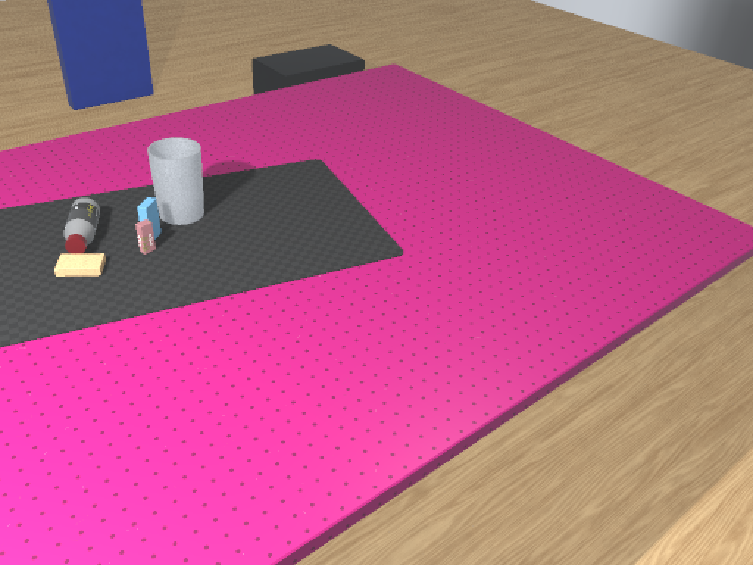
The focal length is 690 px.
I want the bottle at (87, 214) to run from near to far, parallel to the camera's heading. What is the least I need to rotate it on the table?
13°
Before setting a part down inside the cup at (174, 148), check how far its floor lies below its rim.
11.7 centimeters
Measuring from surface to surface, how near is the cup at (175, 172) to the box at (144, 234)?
7.1 centimeters
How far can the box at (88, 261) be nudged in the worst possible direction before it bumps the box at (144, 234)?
5.3 centimeters
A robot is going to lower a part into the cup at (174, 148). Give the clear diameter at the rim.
8.0 centimeters
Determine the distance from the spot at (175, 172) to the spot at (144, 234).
11.5 centimeters
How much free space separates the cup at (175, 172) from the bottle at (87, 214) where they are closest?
9.3 centimeters
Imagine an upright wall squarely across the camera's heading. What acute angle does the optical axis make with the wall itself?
54°
